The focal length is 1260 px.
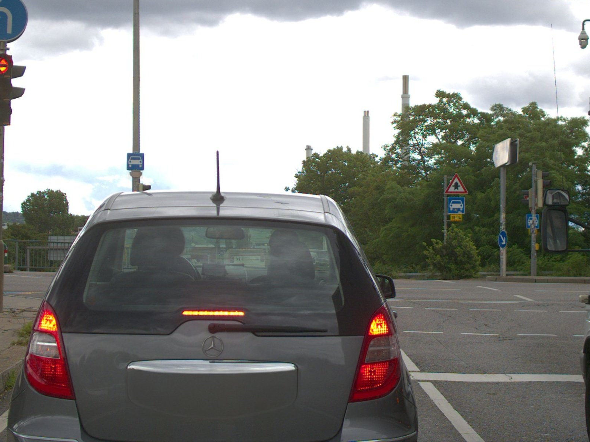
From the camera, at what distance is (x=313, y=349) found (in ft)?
17.0

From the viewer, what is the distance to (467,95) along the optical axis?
2972 inches

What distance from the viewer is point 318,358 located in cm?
507

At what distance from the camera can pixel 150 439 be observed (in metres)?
5.05

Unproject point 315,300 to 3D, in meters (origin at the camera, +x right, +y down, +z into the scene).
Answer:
(0.09, 0.34, 5.55)

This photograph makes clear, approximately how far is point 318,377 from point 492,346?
376 inches

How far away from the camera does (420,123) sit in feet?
241

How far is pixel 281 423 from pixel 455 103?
71.1m

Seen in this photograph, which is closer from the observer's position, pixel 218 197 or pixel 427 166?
pixel 218 197

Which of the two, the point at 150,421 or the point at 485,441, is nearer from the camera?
the point at 150,421

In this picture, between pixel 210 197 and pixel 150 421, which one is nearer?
pixel 150 421

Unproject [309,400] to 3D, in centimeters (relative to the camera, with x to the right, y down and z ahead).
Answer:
(6, 72, 507)

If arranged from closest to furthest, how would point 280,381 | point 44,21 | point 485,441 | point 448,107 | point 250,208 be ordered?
point 280,381, point 250,208, point 485,441, point 44,21, point 448,107

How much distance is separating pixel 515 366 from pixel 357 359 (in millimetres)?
7600

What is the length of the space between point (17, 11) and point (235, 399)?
439 inches

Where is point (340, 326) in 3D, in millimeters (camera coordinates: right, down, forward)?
(185, 429, 5166)

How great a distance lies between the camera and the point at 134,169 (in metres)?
43.2

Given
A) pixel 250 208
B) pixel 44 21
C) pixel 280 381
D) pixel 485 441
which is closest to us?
pixel 280 381

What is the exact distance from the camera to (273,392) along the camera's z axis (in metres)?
5.10

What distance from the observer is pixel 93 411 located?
511cm

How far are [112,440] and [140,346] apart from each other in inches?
15.6

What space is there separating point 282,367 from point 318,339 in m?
0.18

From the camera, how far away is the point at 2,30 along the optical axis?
1523 cm
